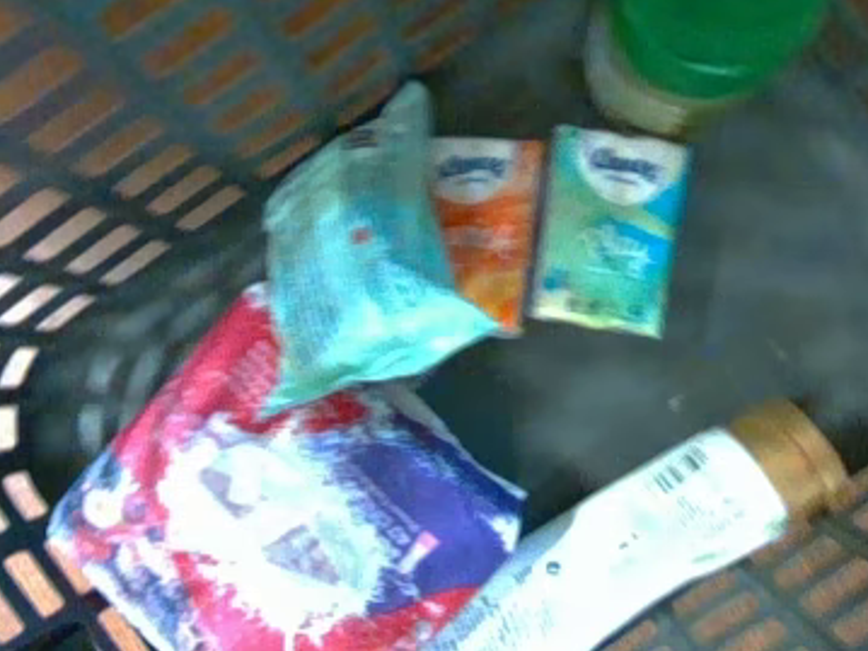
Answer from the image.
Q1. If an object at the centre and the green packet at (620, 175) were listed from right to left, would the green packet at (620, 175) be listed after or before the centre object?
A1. Before.

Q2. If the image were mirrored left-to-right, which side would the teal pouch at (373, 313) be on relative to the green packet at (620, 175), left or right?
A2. Right.

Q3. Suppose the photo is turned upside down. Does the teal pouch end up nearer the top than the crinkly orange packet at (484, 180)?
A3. Yes.

